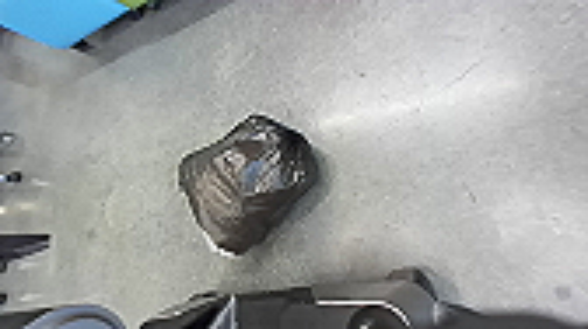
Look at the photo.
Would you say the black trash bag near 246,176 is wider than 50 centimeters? no
